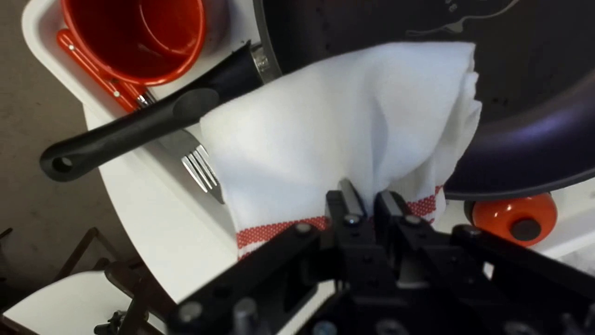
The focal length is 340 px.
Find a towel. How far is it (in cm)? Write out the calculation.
Position in the image: (316, 135)
Endpoints: (214, 170), (479, 120)
Apparent span = √((479 − 214)² + (170 − 120)²) = 270 px
True span ≈ 13.6 cm
Depth = focal length × true span ÷ apparent span = 340 × 13.6 ÷ 270 = 17.1 cm
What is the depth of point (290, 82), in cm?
16.8
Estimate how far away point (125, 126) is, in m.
0.250
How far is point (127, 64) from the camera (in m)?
0.256
